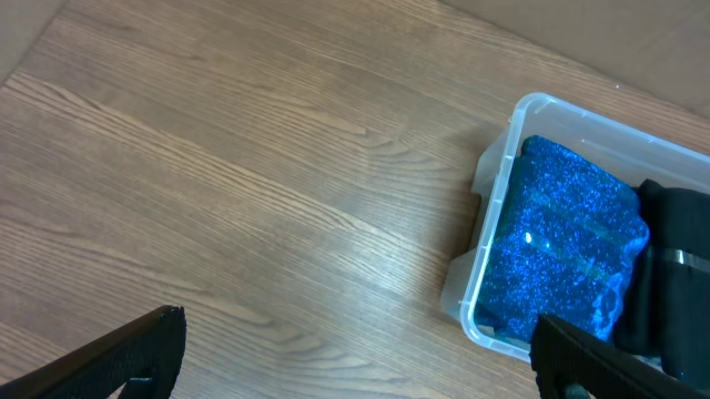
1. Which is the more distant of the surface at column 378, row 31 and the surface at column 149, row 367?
The surface at column 378, row 31, by depth.
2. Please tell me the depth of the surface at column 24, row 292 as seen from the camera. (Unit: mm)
I'd estimate 428 mm.
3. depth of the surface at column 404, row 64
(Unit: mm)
540 mm from the camera.
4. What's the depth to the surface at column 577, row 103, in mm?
Approximately 554 mm.
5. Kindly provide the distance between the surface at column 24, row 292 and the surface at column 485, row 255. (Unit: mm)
They're about 531 mm apart.
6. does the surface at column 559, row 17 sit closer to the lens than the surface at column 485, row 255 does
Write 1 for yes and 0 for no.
0
